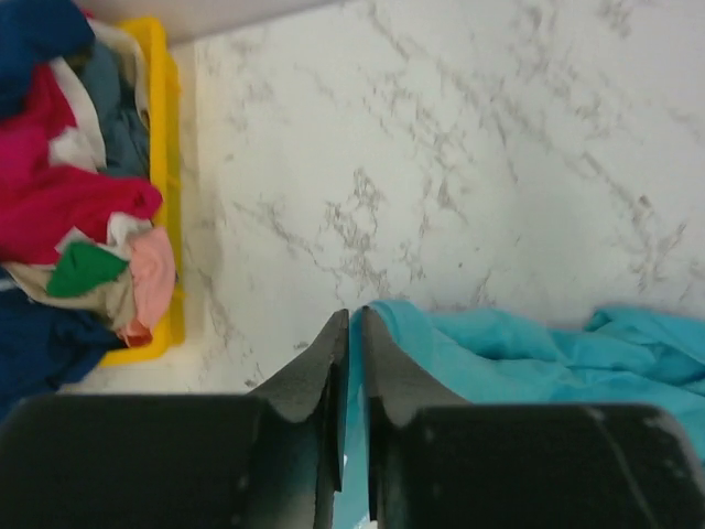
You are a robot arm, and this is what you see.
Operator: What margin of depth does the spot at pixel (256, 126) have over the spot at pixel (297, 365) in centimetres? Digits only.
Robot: 39.6
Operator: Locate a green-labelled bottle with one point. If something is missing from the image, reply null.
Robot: null
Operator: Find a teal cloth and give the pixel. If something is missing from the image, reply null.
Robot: (517, 346)
